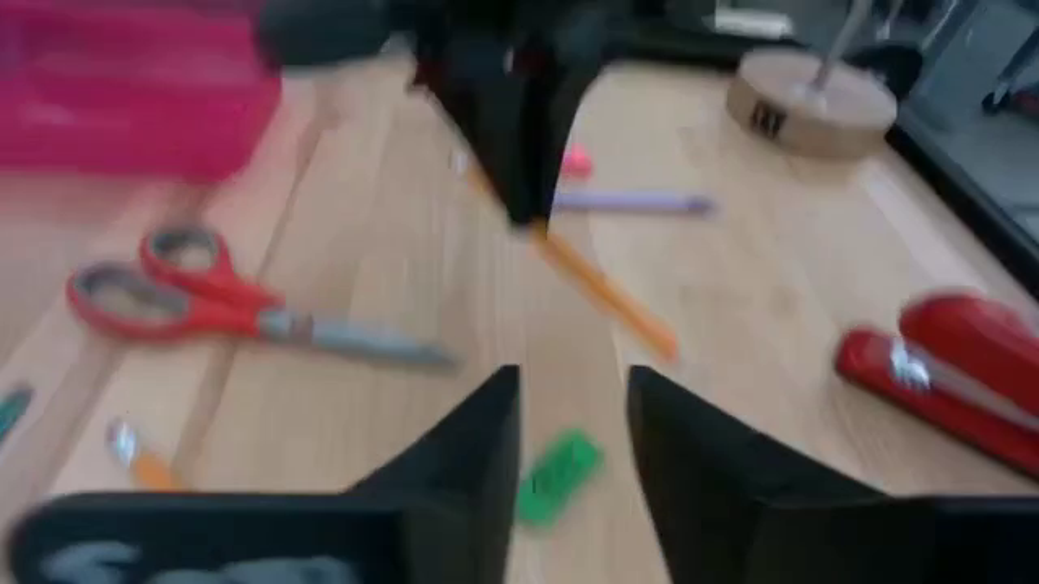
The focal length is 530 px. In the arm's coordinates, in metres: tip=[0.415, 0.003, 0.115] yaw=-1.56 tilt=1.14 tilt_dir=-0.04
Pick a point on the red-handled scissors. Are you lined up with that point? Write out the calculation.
Red-handled scissors: pixel (185, 299)
Spot straight below the gripper: (514, 576)
Gap right in the picture: about -0.163 m
Gap up in the picture: about 0.113 m
Picture right, in the arm's axes = (cos(yaw), sin(yaw)) = (cos(-1.56), sin(-1.56)) = (0.011, -1.000)
Picture up, in the arm's axes = (-sin(yaw), cos(yaw)) = (1.000, 0.011)
Move = gap right * picture right + gap up * picture up = -0.163 * (0.011, -1.000) + 0.113 * (1.000, 0.011) = (0.111, 0.164) m
Target = tip + move = (0.415, 0.003) + (0.111, 0.164) = (0.526, 0.167) m
Length of the move = sqrt(0.111^2 + 0.164^2) = 0.198 m
Lined up (within 0.02 m)? 0.198 >= 0.02, so no
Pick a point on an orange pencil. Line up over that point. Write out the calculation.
Orange pencil: pixel (146, 464)
Spot straight below the gripper: (514, 576)
Gap right in the picture: about -0.146 m
Gap up in the picture: about 0.033 m
Picture right, in the arm's axes = (cos(yaw), sin(yaw)) = (cos(-1.56), sin(-1.56)) = (0.011, -1.000)
Picture up, in the arm's axes = (-sin(yaw), cos(yaw)) = (1.000, 0.011)
Move = gap right * picture right + gap up * picture up = -0.146 * (0.011, -1.000) + 0.033 * (1.000, 0.011) = (0.031, 0.146) m
Target = tip + move = (0.415, 0.003) + (0.031, 0.146) = (0.446, 0.149) m
Length of the move = sqrt(0.031^2 + 0.146^2) = 0.149 m
Lined up already (within 0.02 m)? 0.149 >= 0.02, so no
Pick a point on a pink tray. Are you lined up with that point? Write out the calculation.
Pink tray: pixel (142, 91)
Spot straight below the gripper: (514, 576)
Gap right in the picture: about -0.281 m
Gap up in the picture: about 0.312 m
Picture right, in the arm's axes = (cos(yaw), sin(yaw)) = (cos(-1.56), sin(-1.56)) = (0.011, -1.000)
Picture up, in the arm's axes = (-sin(yaw), cos(yaw)) = (1.000, 0.011)
Move = gap right * picture right + gap up * picture up = -0.281 * (0.011, -1.000) + 0.312 * (1.000, 0.011) = (0.309, 0.284) m
Target = tip + move = (0.415, 0.003) + (0.309, 0.284) = (0.724, 0.287) m
Length of the move = sqrt(0.309^2 + 0.284^2) = 0.420 m
Lined up (within 0.02 m)? 0.420 >= 0.02, so no
